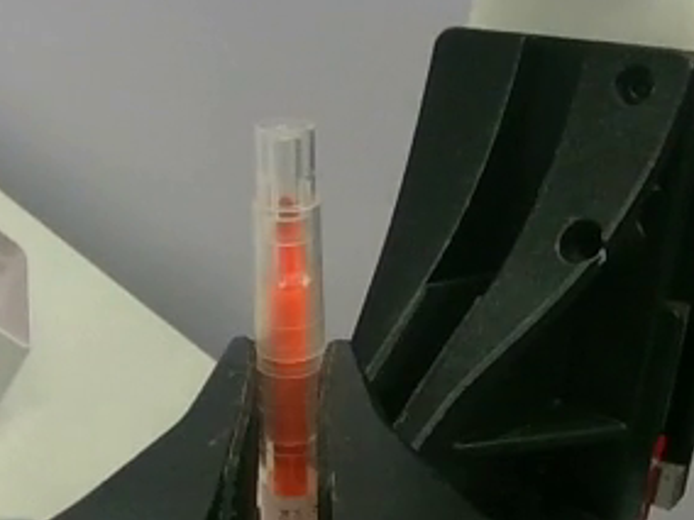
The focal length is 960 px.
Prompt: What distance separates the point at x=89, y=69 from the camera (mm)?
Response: Somewhere near 767 mm.

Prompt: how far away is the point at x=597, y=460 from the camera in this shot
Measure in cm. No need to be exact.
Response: Estimated at 19 cm.

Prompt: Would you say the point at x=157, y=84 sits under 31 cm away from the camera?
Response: no

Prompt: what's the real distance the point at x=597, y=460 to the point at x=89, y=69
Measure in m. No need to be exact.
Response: Somewhere around 0.66 m.

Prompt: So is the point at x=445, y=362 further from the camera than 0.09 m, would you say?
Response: yes

